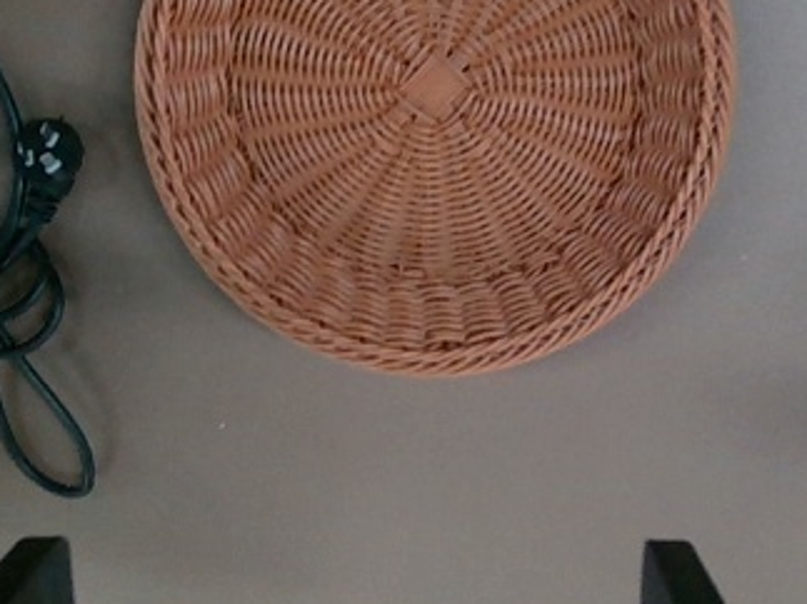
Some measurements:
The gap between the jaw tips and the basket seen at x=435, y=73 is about fifteen inches.
